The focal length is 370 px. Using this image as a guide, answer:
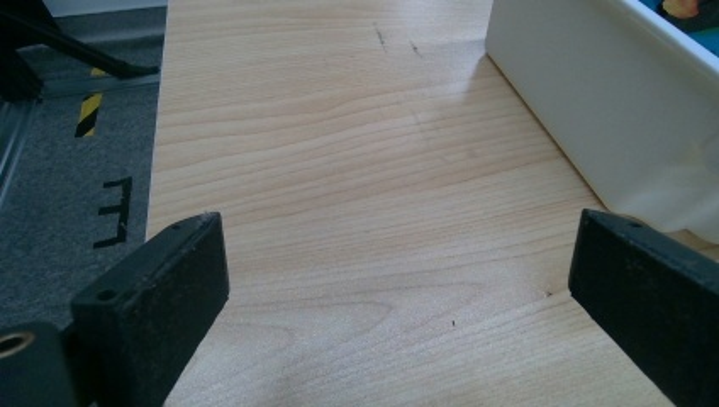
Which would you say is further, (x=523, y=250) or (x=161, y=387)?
(x=523, y=250)

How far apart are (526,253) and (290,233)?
0.107 m

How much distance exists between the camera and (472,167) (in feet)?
0.635

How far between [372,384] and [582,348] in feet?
0.270

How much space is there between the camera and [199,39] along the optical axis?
256 millimetres

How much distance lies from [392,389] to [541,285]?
3.02 inches

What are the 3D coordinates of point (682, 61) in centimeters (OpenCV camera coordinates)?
(11.0, -4.8, 12.5)

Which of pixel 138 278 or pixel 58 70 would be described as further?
pixel 58 70

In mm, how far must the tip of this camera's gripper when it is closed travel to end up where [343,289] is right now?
52

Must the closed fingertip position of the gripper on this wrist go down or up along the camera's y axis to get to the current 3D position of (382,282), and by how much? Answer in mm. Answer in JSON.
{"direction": "down", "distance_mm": 26}

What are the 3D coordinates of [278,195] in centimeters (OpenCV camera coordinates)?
(-4.0, -0.4, 18.1)

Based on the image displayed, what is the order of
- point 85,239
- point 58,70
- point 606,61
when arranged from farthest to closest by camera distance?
1. point 58,70
2. point 85,239
3. point 606,61

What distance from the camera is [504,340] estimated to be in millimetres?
143

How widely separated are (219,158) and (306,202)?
56 millimetres

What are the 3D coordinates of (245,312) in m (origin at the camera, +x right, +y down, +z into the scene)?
(-0.046, 0.044, 0.148)

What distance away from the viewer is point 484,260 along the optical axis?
163mm

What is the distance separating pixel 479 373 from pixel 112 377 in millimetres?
119

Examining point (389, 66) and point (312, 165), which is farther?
point (389, 66)

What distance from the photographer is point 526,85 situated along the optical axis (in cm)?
21.5

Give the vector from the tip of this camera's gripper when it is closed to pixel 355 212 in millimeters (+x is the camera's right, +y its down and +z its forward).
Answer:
(-12, -3, 63)

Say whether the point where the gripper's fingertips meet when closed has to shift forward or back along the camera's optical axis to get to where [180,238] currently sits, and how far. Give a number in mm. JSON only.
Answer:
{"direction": "back", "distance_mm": 36}

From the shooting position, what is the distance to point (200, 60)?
242 mm

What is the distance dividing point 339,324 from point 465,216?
0.078m

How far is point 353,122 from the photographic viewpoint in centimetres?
21.1

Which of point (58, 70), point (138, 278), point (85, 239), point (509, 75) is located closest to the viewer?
point (138, 278)

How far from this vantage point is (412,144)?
0.202 meters

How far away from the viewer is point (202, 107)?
216 millimetres
